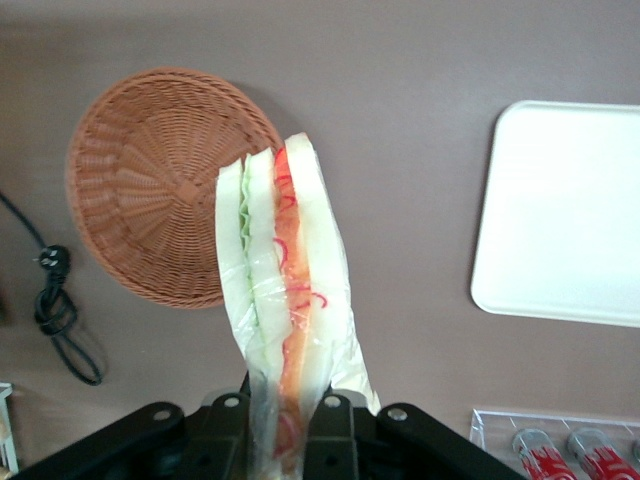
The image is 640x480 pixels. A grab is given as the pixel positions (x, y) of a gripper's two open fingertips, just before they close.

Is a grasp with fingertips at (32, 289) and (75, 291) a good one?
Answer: Yes

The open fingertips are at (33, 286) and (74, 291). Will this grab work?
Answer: Yes

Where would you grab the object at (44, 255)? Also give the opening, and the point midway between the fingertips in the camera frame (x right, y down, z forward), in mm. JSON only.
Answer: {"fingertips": [[36, 288], [71, 291]], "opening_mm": 56, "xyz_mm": [-405, 68, 581]}

